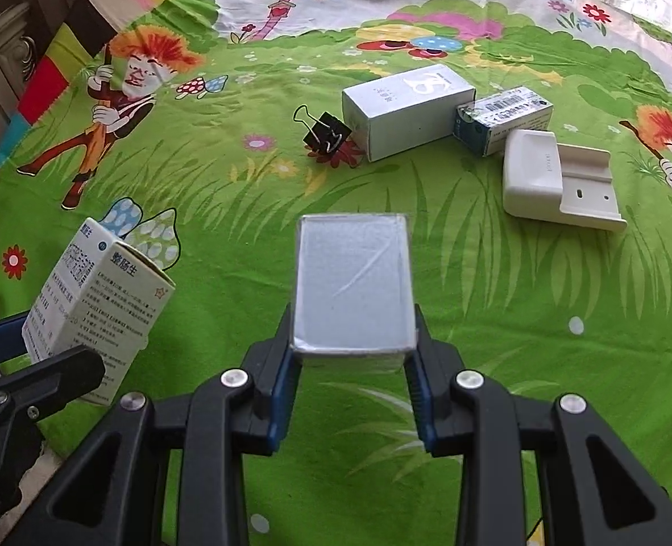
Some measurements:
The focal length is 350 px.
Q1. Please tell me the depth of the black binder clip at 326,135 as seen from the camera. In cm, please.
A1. 21.1 centimetres or so.

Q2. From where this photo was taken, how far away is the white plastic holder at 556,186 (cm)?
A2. The camera is 16.0 centimetres from the white plastic holder at 556,186.

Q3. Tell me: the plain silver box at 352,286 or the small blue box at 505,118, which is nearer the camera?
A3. The plain silver box is closer.

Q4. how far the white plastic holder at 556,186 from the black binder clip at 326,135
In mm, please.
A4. Best guess: 144 millimetres.

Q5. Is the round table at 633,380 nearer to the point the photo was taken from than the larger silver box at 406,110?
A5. Yes

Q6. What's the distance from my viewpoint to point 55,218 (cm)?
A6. I'd say 23.5 centimetres.

